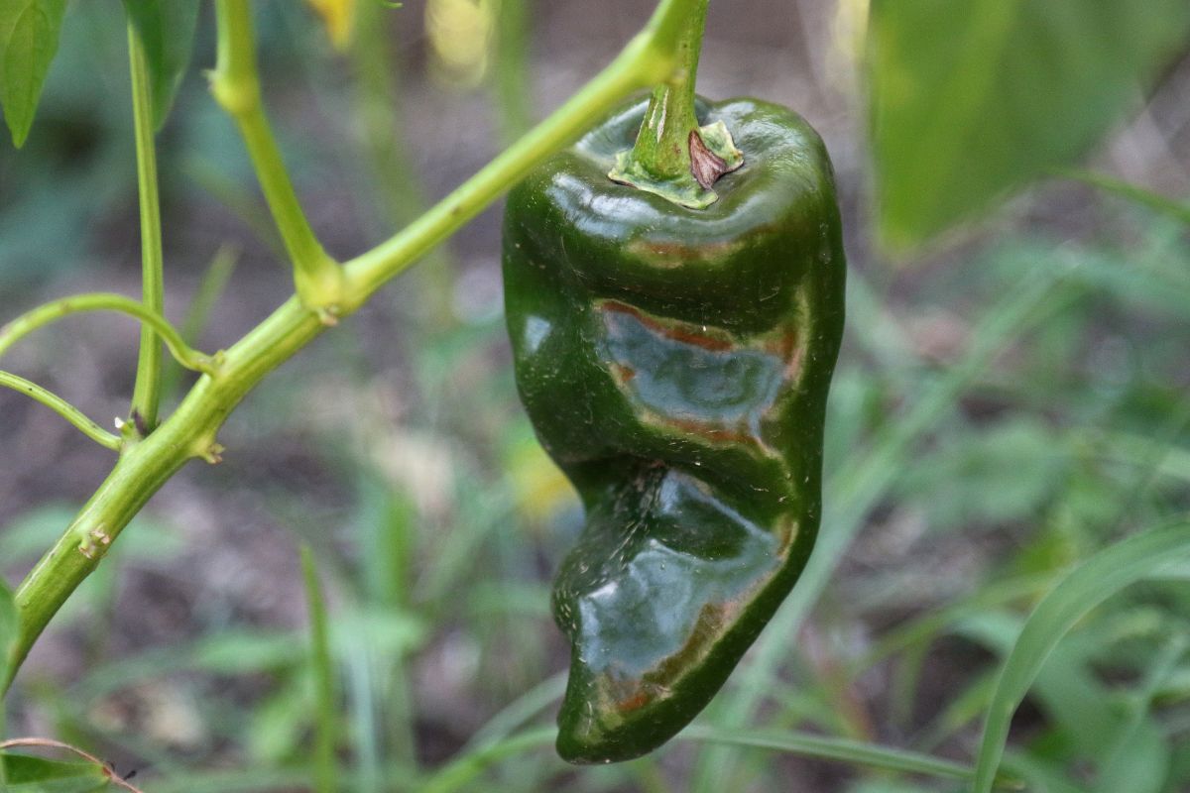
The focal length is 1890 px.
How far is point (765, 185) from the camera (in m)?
0.314
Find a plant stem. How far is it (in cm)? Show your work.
Location: (147, 237)
Edge pixels: (129, 19), (150, 429)
Apparent size = √((150 - 129)² + (429 - 19)²) = 411 px
True size ≈ 7.1 cm
Distance from the camera = focal length × true size / apparent size = 1890 × 7.1 / 411 = 32.6 cm
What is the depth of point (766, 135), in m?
0.331
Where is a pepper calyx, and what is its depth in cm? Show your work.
Location: (692, 180)
Edge pixels: (613, 180), (743, 154)
Apparent size = √((743 - 613)² + (180 - 154)²) = 133 px
True size ≈ 2.3 cm
Distance from the camera = focal length × true size / apparent size = 1890 × 2.3 / 133 = 32.7 cm
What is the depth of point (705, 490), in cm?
34.1
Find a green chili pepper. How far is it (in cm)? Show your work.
Location: (674, 409)
Edge pixels: (647, 751), (698, 105)
Apparent size = √((698 - 647)² + (751 - 105)²) = 648 px
True size ≈ 11.3 cm
Distance from the camera = focal length × true size / apparent size = 1890 × 11.3 / 648 = 33.0 cm
